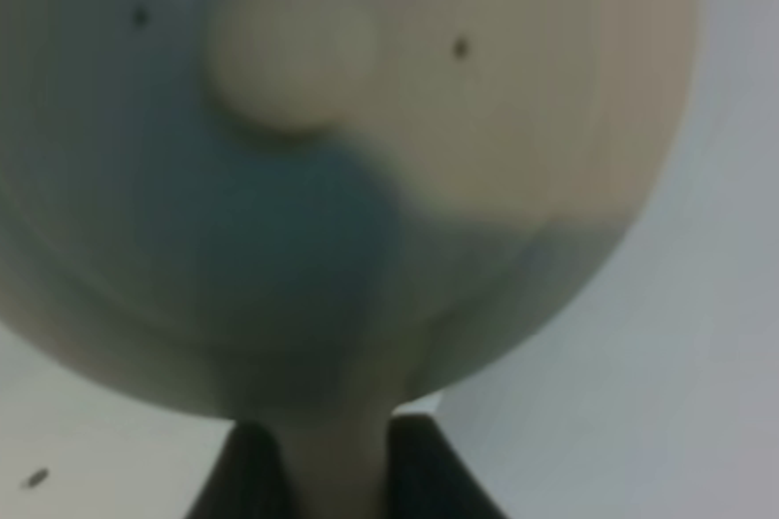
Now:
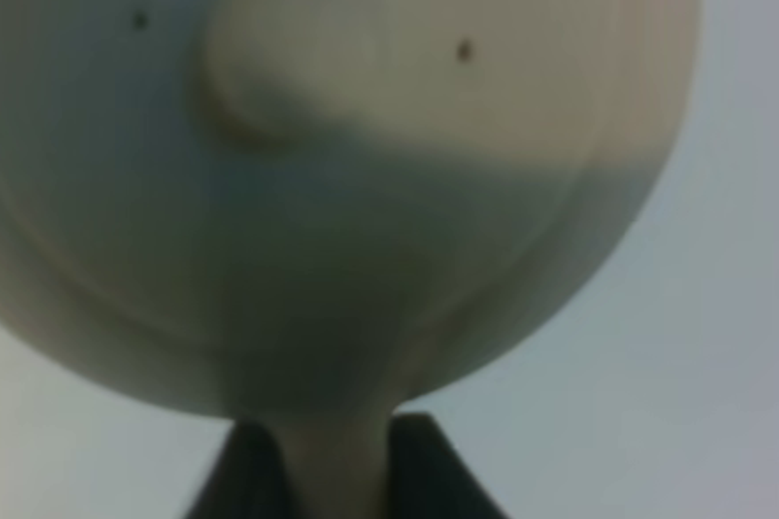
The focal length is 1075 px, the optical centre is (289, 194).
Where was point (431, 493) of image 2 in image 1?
on the gripper
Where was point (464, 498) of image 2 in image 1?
on the gripper
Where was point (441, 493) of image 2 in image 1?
on the gripper
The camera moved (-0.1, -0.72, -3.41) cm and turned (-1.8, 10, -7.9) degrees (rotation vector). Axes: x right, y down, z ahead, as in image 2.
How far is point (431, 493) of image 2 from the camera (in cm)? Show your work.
Match in image 1: it moves with the camera, so can't triangulate
Estimated depth ≈ 9.6 cm
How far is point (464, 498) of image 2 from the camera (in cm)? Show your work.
Match in image 1: it moves with the camera, so can't triangulate
Estimated depth ≈ 9.7 cm
